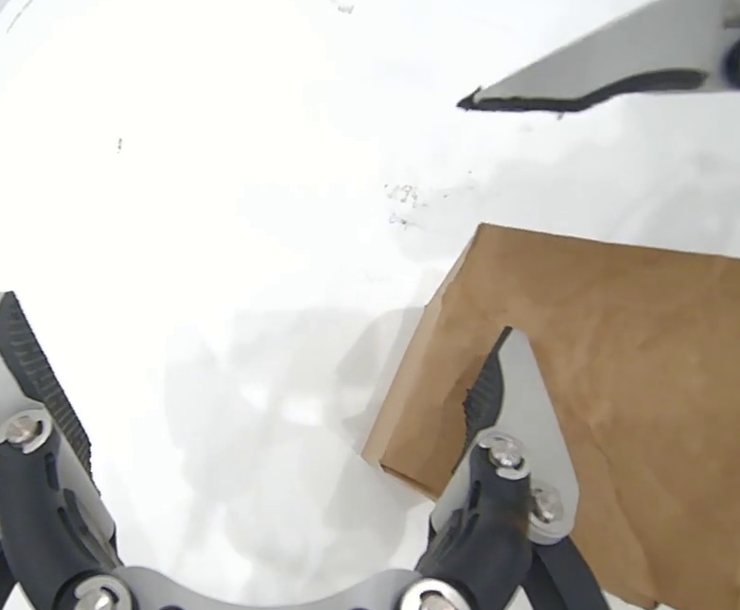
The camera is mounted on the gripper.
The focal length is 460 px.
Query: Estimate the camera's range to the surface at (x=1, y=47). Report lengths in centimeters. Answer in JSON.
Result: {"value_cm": 25.5}
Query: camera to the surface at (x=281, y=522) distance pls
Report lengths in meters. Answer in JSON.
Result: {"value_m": 0.194}
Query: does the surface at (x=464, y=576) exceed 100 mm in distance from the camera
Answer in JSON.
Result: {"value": false}
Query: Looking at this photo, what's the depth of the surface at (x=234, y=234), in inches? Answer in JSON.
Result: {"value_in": 9.1}
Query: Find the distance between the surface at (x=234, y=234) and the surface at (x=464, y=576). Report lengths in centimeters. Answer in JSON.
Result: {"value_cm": 20.0}
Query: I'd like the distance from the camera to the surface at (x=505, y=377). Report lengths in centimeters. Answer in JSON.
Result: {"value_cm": 10.9}
